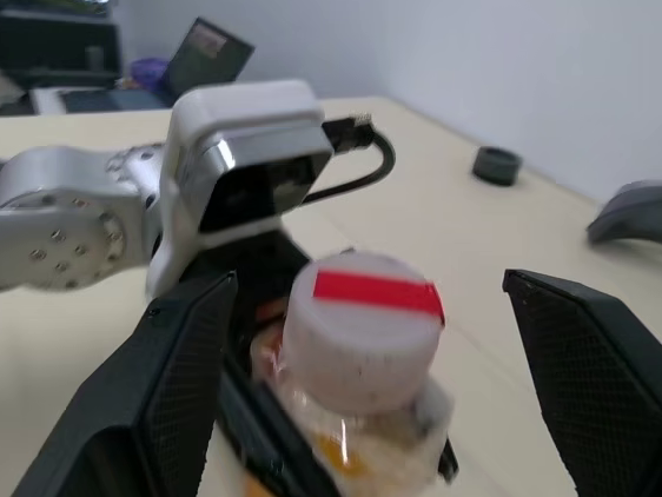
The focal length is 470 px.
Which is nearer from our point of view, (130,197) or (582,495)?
(582,495)

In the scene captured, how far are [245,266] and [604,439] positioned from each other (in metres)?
0.147

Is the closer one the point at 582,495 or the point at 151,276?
the point at 582,495

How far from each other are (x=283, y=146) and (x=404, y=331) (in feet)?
0.227

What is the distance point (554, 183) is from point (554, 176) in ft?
0.037

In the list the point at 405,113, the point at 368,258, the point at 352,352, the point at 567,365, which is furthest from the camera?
the point at 405,113

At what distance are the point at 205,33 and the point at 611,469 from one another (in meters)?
1.304

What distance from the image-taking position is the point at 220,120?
141 mm

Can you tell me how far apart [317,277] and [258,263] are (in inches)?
2.49

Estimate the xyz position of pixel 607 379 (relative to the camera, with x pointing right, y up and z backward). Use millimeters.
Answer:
(42, -20, -69)

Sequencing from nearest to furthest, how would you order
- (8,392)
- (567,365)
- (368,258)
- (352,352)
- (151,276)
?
(567,365), (352,352), (368,258), (151,276), (8,392)

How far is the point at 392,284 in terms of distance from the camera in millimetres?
137

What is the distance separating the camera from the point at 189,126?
0.466 ft

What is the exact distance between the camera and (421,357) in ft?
0.400

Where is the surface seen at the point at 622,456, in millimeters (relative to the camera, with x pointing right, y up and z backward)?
(42, -30, -66)

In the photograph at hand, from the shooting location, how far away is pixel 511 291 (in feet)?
0.336

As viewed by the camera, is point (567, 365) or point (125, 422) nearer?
point (125, 422)

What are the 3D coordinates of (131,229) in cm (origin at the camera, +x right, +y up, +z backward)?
(-9.4, 0.9, -21.8)

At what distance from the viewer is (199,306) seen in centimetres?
8.1

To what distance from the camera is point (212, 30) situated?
3.807 ft

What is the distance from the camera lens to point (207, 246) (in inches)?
7.48

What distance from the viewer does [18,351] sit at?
28.7cm

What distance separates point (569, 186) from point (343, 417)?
2.169 ft
